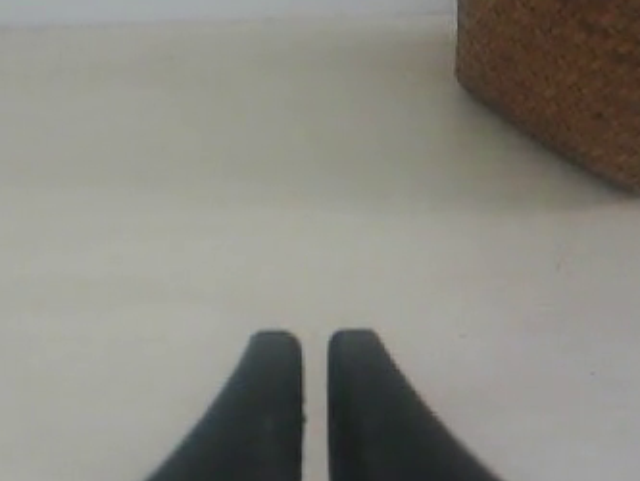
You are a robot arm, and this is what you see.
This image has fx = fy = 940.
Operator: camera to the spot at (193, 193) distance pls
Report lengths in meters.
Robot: ~0.502 metres
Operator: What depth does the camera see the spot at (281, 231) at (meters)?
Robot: ~0.473 metres
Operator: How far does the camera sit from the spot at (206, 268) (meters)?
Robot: ~0.450 metres
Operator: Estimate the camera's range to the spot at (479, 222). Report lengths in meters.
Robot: ~0.477 metres
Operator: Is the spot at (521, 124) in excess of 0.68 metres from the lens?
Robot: No
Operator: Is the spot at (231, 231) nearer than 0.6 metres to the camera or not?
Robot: Yes
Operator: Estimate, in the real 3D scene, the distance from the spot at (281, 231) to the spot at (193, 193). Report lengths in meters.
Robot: ~0.060 metres
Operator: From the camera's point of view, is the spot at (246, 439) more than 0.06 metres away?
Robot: Yes
